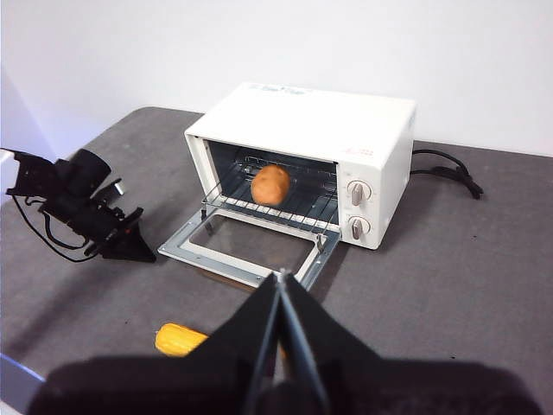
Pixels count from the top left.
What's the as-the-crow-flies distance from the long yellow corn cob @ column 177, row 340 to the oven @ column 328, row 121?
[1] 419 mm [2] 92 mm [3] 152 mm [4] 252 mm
1
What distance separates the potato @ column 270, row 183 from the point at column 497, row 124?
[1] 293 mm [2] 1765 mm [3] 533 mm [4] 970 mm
3
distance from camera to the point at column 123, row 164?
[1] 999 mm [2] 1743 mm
1
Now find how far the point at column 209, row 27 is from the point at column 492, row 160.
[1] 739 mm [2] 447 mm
1
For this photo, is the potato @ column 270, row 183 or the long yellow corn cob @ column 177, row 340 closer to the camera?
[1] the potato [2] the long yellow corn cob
2
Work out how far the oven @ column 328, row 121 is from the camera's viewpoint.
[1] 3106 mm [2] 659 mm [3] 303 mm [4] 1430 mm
2
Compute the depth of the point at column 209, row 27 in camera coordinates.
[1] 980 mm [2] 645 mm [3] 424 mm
1
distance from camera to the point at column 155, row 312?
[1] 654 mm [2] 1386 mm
1
